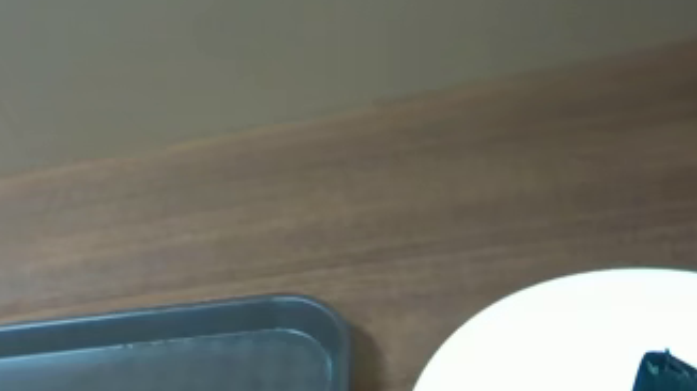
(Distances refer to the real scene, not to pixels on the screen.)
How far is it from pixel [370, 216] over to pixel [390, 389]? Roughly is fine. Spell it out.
one hundred fifty-one millimetres
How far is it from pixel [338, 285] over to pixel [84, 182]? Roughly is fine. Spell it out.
three hundred six millimetres
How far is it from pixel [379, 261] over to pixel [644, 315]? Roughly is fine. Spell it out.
one hundred fifty-three millimetres
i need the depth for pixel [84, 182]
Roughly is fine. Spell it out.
six hundred seven millimetres
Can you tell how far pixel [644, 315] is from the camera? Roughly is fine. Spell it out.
three hundred twenty-three millimetres
